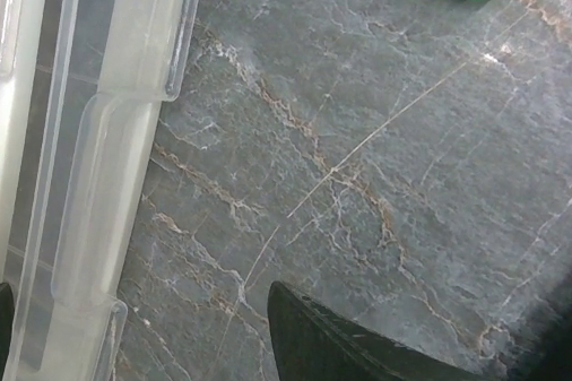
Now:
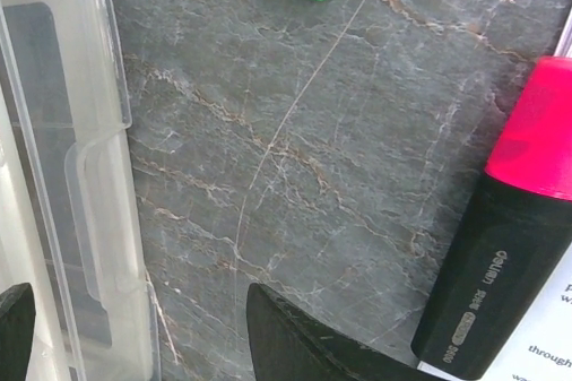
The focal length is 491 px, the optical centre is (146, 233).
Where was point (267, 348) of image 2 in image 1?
on the gripper
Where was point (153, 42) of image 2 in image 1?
[227, 10]
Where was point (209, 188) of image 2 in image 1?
[235, 203]
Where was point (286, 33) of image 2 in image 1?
[404, 36]
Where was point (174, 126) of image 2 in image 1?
[218, 117]
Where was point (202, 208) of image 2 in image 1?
[217, 227]
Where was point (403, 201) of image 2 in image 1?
[486, 281]
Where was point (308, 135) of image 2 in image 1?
[388, 167]
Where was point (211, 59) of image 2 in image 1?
[295, 46]
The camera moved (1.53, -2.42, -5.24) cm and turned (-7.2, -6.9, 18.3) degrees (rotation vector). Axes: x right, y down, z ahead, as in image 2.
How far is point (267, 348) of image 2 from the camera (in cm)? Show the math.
Same point in image 1: it moves with the camera, so can't triangulate
Depth ~ 12.4 cm
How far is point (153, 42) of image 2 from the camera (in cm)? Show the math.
Same point in image 1: (227, 10)
Lens distortion: small
Corrected for the turn = (227, 10) rotated by (7.2, 6.9, -18.3) degrees = (204, -100)
Shift in y = -100 - 42 = -142 px
Pixels from centre = -100 - 233 = -333 px
Depth = (focal length * move down - pixels from centre * move ahead) / shift = (491 * (-2.42) - (-333) * (-5.24)) / (-142) = (-1188.22 - 1744.92) / (-142) = -2933.14 / (-142) = 20.7 cm
